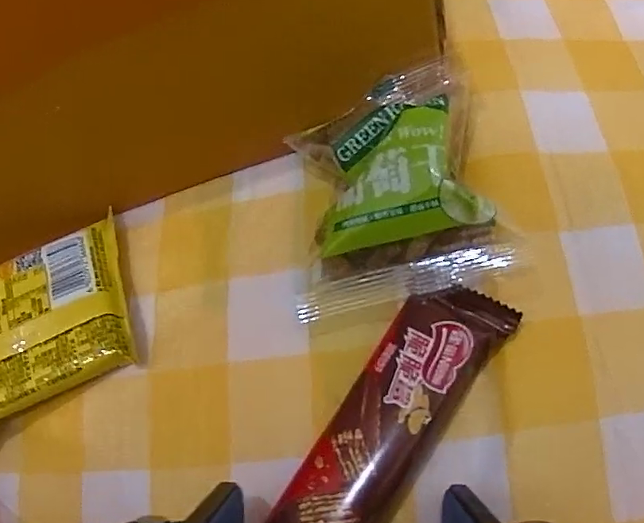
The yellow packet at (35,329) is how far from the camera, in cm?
roughly 19.7 centimeters
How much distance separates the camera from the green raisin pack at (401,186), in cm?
roughly 16.6 centimeters
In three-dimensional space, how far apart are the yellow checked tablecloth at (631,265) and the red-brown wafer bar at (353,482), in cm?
roughly 11.0 centimeters
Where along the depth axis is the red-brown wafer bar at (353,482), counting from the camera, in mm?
roughly 148 millimeters
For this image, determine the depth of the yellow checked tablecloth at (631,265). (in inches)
roughly 6.8 inches
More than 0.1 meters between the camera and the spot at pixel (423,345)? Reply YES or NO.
YES
